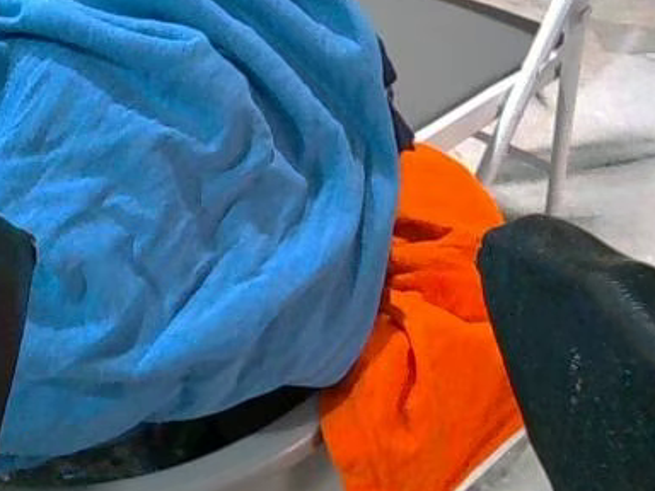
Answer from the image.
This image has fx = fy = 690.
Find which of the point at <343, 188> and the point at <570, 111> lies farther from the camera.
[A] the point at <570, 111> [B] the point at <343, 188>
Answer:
A
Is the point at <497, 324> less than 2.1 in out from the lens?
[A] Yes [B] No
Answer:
B
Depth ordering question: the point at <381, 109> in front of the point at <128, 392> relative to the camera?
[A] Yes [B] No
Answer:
B
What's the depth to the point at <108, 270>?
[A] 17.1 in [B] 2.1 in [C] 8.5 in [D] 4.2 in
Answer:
C
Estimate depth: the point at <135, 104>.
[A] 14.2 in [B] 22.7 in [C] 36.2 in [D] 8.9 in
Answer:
D
